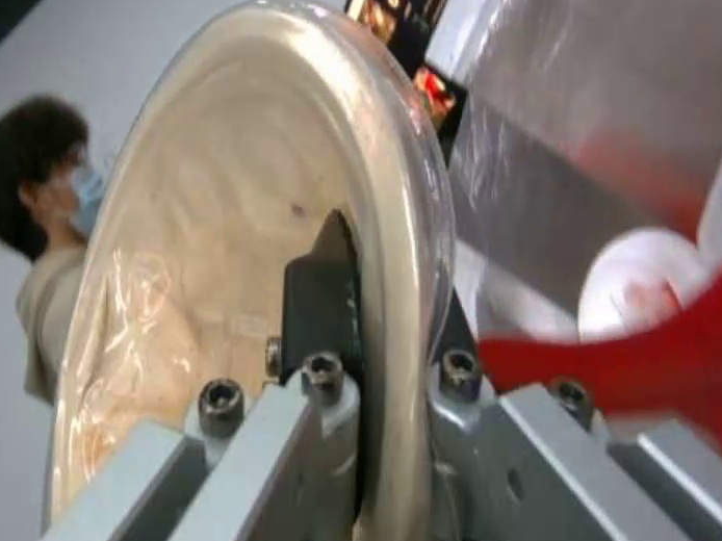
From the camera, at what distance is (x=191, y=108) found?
6.79 inches

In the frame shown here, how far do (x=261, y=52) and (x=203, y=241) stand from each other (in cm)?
6.2

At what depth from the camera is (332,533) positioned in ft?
0.353

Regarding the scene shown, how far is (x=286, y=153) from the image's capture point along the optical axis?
16.1 centimetres

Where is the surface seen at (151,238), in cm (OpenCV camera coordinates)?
(-8.2, -0.9, 19.1)

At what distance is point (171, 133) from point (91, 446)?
0.305ft

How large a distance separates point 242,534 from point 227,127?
0.123 m

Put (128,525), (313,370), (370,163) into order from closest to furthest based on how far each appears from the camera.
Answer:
(128,525) < (313,370) < (370,163)

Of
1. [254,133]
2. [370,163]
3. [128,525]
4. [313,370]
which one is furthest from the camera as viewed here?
[254,133]

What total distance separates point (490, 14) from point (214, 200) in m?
0.266

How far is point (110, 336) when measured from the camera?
190mm

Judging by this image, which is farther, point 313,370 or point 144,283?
point 144,283

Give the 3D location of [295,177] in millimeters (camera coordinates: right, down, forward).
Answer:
(-21, -23, 162)

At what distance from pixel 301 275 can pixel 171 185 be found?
87mm

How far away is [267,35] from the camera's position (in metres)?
0.147

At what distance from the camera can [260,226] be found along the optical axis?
0.176 metres

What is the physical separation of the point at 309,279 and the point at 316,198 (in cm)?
3.9

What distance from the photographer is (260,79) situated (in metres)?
0.156

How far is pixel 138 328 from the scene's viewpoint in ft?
0.622

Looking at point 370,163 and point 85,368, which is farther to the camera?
point 85,368

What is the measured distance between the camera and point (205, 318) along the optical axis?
188 mm

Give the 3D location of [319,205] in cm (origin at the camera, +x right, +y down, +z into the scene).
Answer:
(-1.3, -1.5, 15.9)

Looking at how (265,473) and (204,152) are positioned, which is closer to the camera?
(265,473)
